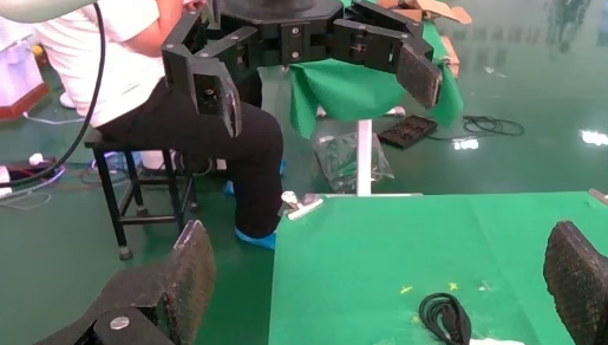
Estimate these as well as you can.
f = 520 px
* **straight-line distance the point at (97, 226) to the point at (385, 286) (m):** 1.6
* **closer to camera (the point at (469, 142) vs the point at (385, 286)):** point at (385, 286)
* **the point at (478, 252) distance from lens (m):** 0.8
